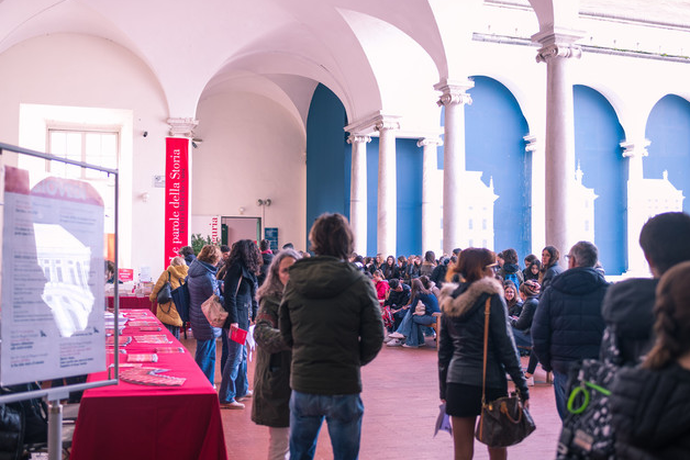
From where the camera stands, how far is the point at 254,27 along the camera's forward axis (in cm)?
1435

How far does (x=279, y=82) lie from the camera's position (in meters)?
19.4

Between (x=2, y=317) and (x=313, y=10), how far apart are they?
1245 cm

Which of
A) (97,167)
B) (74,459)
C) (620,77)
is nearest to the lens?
(97,167)

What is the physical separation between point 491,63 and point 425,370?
1069 cm

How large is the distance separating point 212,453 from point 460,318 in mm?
1482

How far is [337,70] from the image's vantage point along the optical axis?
52.1 ft

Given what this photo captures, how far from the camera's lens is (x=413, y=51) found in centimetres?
1480

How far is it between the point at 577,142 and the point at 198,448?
1623 centimetres

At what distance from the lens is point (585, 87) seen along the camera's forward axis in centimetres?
1739

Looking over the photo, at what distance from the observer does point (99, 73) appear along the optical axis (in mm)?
14251

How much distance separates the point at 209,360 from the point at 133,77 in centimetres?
1036

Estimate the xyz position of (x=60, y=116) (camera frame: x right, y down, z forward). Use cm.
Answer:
(-674, -269, 1470)

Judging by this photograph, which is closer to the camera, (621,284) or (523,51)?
(621,284)

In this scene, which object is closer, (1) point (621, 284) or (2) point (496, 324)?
(1) point (621, 284)

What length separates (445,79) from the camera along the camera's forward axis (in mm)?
11943

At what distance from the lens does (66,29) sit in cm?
1380

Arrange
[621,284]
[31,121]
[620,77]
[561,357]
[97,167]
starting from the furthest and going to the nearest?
[620,77] > [31,121] > [561,357] > [97,167] > [621,284]

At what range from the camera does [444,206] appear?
12.3m

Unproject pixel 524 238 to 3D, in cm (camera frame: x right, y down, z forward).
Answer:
(495, 24, 1712)

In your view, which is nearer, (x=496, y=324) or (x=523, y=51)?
(x=496, y=324)

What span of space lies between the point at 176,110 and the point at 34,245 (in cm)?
1290

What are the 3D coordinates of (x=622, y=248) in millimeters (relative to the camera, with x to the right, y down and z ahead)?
(7963, 537, 17837)
